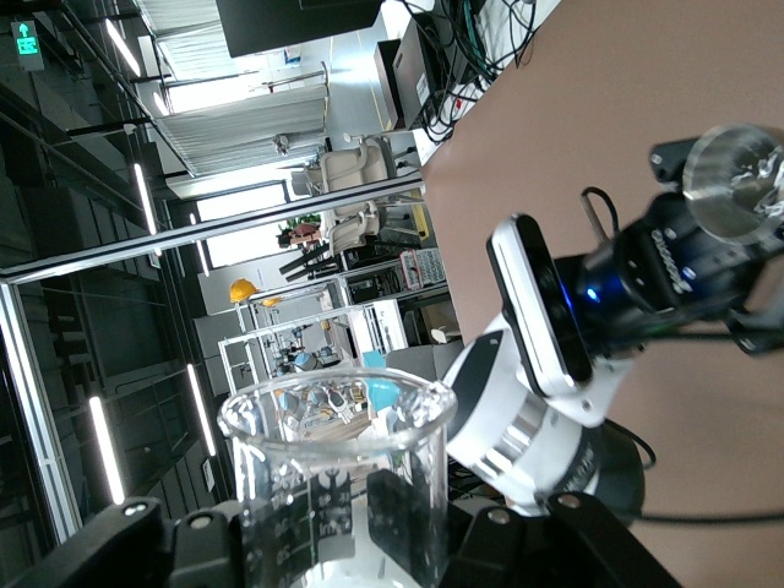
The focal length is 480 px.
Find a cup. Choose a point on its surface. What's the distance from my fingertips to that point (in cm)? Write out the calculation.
Where the fingertips would meet: at (363, 468), depth ≈ 16.4 cm
Cup: at (341, 480), depth ≈ 9.8 cm
Forward = object depth − fingertip depth = 9.8 − 16.4 = -6.6 cm
Right of the fingertips ≈ 0.0 cm
Down from the fingertips ≈ -2.1 cm
Straight-line distance = √(forward² + right² + down²) = √((-6.6)² + 0.0² + (-2.1)²) = 6.9 cm
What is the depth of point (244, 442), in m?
0.101
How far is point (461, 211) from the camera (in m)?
1.182
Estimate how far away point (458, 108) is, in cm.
103.7
